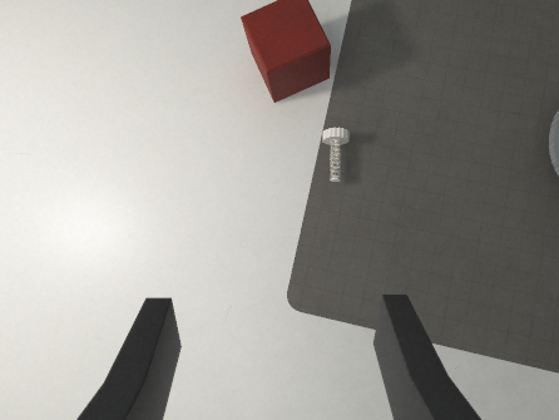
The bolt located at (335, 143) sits 28.0 centimeters from the camera.
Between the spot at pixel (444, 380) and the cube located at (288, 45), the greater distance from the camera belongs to the cube located at (288, 45).
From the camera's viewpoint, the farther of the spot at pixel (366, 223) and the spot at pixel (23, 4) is the spot at pixel (23, 4).
